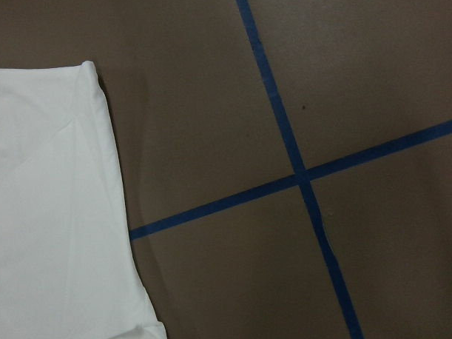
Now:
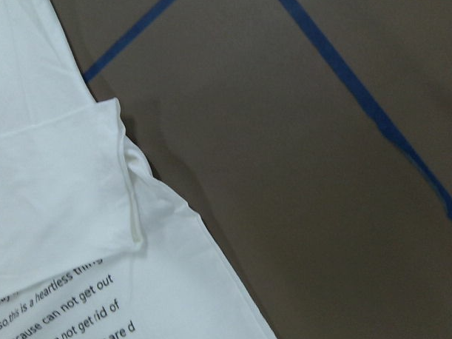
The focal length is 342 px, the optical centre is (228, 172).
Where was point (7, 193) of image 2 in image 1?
[31, 306]
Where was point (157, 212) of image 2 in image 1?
out of view
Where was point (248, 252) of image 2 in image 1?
out of view
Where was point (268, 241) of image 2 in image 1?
out of view
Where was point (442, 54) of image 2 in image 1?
out of view
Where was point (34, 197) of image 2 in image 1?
[56, 322]
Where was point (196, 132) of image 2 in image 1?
[218, 330]
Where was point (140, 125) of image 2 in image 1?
[170, 300]
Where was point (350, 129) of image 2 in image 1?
out of view
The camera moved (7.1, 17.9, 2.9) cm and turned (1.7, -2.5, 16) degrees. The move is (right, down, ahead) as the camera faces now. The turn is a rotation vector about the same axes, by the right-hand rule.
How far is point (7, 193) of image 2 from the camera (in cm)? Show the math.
Match in image 1: (31, 306)
Lens distortion: small
With the camera's turn undone = (31, 306) rotated by (-1.7, 2.5, -16) degrees = (93, 362)
Parallax in y = 362 - 193 = 169 px
Pixels from centre = 362 - 172 = 190 px
Depth = (focal length · move down - pixels from centre · move ahead) / parallax = (342 · 17.9 - 190 · 2.9) / 169 = (6121.8 - 551) / 169 = 5570.8 / 169 = 33.0 cm
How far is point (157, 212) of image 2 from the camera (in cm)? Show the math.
Match in image 1: out of view, so can't triangulate
Depth ≈ 28.6 cm
